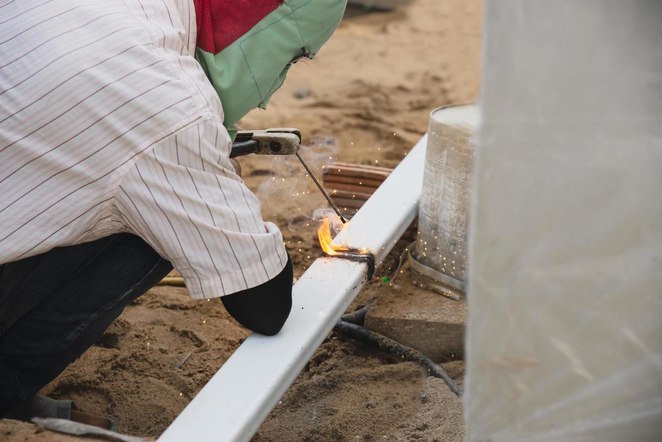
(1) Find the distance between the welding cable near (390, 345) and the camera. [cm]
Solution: 188.4 cm
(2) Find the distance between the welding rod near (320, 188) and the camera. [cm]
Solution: 191.8 cm
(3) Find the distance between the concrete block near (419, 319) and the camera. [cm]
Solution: 189.6 cm
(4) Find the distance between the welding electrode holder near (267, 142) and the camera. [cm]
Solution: 183.9 cm
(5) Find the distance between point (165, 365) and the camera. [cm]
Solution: 188.5 cm
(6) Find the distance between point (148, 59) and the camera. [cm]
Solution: 142.1 cm
